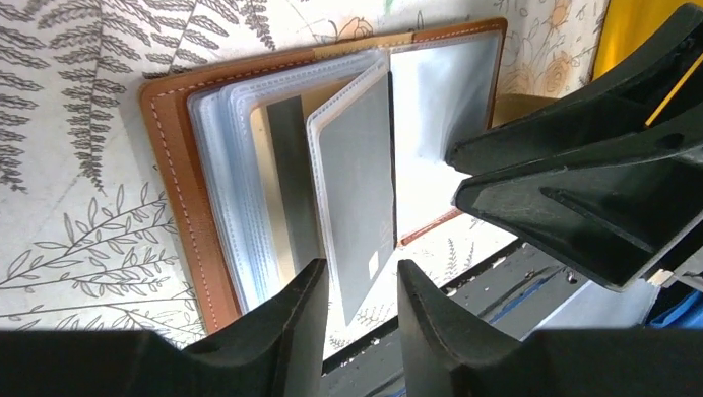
What depth does the camera see point (92, 101) at? In cm, please. Roughly is fine. Just the number.
12
Depth of the tan card at (273, 176) from the viewer? In cm, please. Roughly is fine. Just the number.
15
If I'm looking through this camera, how far away is the grey card at (360, 176)? In cm, please. Roughly is fine. Just the number.
18
